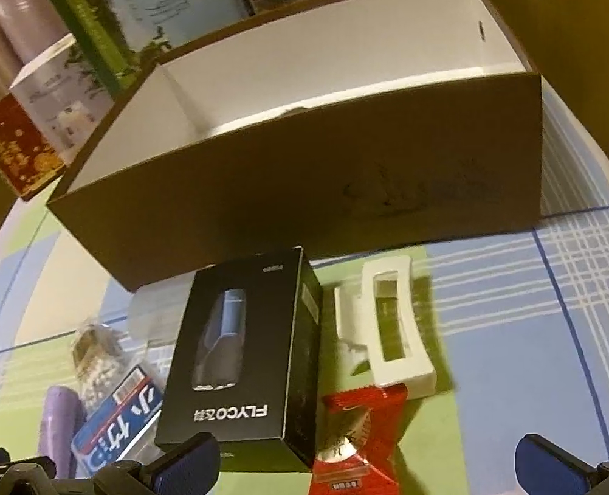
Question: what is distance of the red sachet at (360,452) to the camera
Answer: about 19.3 centimeters

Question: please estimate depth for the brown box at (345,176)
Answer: about 26.7 centimeters

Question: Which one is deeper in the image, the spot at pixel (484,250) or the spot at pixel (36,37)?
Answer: the spot at pixel (36,37)

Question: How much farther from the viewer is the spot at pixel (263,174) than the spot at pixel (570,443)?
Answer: about 9.1 centimeters

